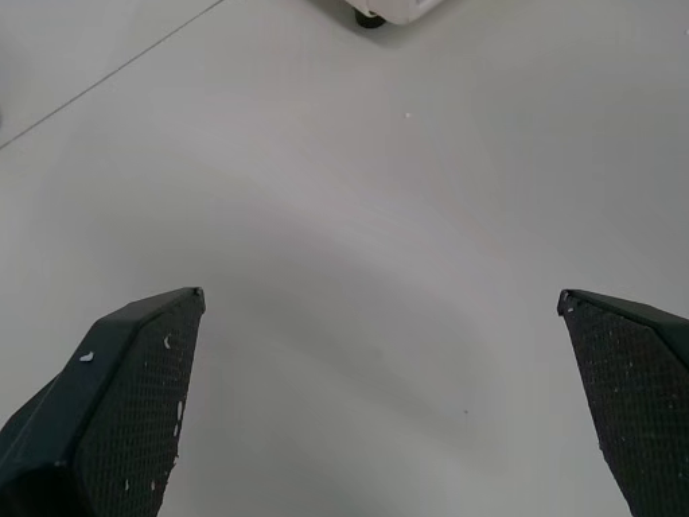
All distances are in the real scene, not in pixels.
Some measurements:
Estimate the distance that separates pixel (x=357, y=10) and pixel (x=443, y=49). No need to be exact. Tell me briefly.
Estimated: 47 millimeters.

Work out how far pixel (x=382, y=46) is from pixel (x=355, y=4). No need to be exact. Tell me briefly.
About 24 millimeters.

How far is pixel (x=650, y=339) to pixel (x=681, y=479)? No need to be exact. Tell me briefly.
They're about 18 millimeters apart.

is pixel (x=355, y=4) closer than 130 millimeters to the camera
no

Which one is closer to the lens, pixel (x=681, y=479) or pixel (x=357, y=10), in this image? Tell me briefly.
Pixel (x=681, y=479) is closer to the camera.

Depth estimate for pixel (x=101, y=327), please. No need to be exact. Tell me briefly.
74 millimeters or so.

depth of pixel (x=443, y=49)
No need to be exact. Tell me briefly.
Somewhere near 259 millimeters.

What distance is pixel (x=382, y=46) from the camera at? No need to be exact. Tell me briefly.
It's roughly 263 millimeters from the lens.

